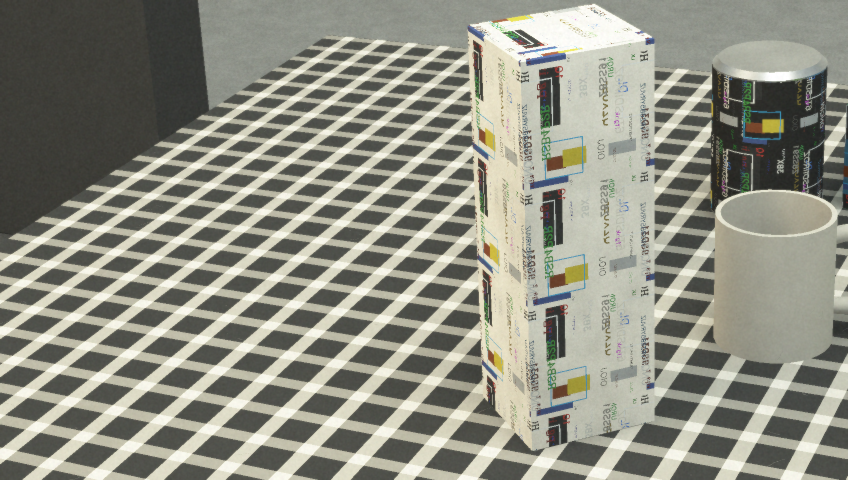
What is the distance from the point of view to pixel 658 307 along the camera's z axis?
1124 mm

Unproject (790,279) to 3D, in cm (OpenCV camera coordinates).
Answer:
(20.4, 2.2, 103.0)

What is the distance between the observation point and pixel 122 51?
2905mm

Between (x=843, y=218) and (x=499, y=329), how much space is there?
0.35 m

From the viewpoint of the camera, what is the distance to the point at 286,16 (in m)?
4.25

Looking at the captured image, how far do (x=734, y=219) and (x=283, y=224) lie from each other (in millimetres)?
337

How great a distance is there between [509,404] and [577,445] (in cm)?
4.3

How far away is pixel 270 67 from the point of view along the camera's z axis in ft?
12.87

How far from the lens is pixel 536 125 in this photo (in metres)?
0.90

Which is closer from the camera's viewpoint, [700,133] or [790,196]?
[790,196]

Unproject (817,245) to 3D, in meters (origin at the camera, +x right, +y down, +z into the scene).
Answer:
(0.219, 0.003, 1.027)

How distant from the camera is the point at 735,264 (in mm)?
1039

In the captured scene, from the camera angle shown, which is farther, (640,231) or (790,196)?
(790,196)

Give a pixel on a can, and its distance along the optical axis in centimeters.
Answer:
(767, 119), 118.3 centimeters

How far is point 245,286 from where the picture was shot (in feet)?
3.88

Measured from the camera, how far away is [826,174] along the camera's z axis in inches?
51.30

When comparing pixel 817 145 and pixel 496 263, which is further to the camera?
pixel 817 145

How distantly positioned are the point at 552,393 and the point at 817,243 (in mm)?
181
